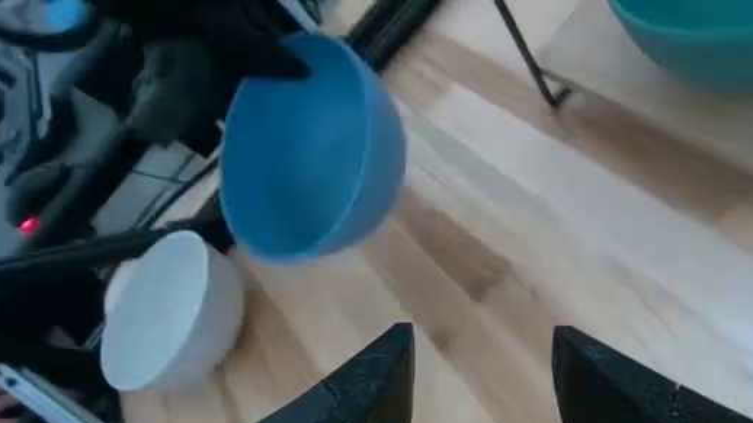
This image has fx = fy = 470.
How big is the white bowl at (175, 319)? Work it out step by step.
Physical size: about 14.3 cm
Edge pixels: (127, 390), (218, 254)
Size in pixels = sqrt((218 - 127)^2 + (390 - 254)^2) = 164 px
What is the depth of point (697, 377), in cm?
25.6
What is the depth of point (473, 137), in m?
0.42
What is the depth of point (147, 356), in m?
0.45
